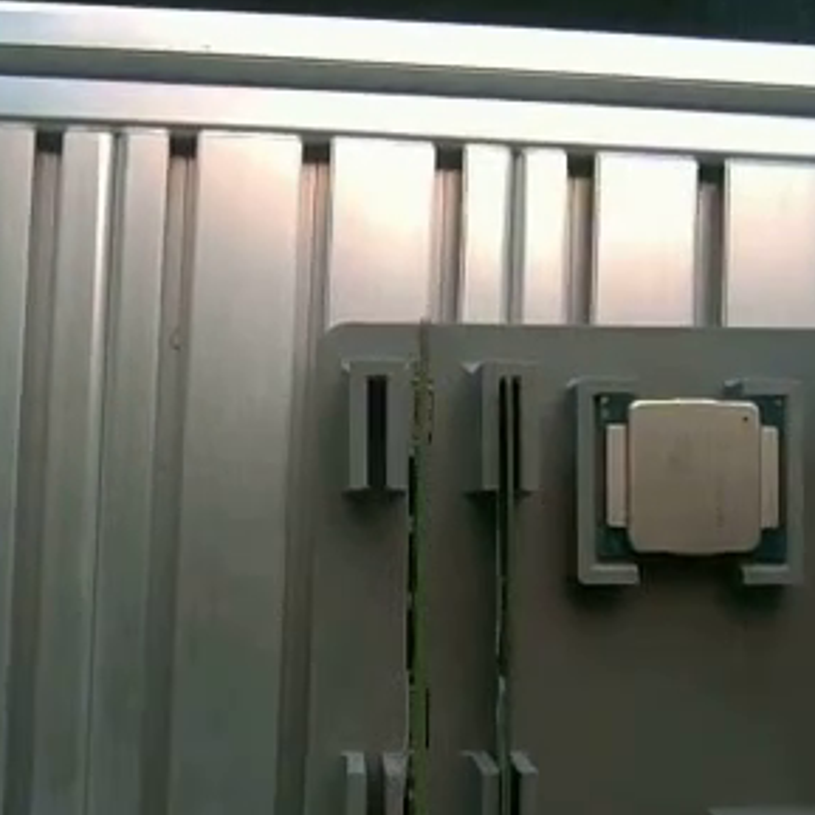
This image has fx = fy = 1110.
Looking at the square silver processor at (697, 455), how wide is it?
~1.7 inches
